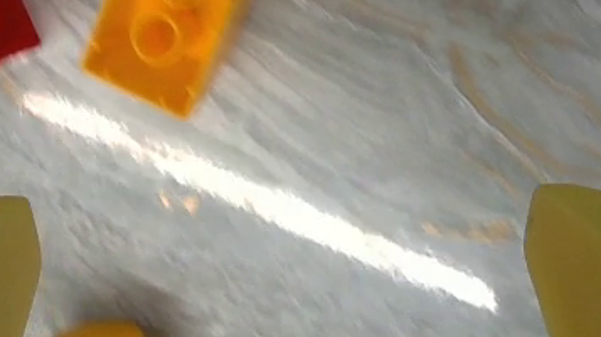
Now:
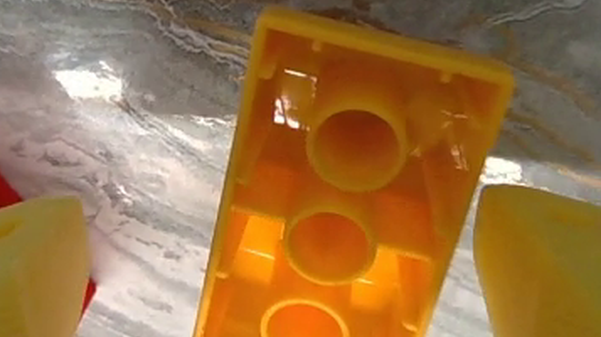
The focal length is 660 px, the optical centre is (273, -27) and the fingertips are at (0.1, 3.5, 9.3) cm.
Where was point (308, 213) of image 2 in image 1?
out of view
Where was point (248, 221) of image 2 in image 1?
out of view
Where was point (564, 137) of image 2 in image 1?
out of view
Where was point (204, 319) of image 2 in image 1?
[101, 18]
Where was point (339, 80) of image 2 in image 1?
out of view
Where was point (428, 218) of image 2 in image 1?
out of view
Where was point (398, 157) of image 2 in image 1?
out of view
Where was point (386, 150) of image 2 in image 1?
out of view
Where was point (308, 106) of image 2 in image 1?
out of view
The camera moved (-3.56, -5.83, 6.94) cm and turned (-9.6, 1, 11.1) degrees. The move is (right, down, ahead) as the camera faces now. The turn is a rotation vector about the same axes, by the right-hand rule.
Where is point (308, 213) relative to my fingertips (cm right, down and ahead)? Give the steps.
Same point in image 1: out of view, so can't triangulate
Depth ~ 8.8 cm
Right of the camera = (x - centre x) * depth / focal length = (308 - 273) * 8.8 / 660 = 0.5 cm
Down from the camera = (y - centre y) * depth / focal length = (213 - (-27)) * 8.8 / 660 = 3.2 cm
From the fingertips = (right, down, depth) - fingertips = (0.5, 3.2, 8.8) - (0.1, 3.5, 9.3) = (0.4, -0.3, -0.5) cm
Between the fingers? yes
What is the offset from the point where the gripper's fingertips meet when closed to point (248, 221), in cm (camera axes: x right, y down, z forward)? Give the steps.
Same point in image 1: out of view, so can't triangulate
Depth ~ 9.7 cm
Right of the camera = (x - centre x) * depth / focal length = (248 - 273) * 9.7 / 660 = -0.4 cm
Down from the camera = (y - centre y) * depth / focal length = (221 - (-27)) * 9.7 / 660 = 3.6 cm
From the fingertips = (right, down, depth) - fingertips = (-0.4, 3.6, 9.7) - (0.1, 3.5, 9.3) = (-0.5, 0.1, 0.4) cm
Between the fingers? yes
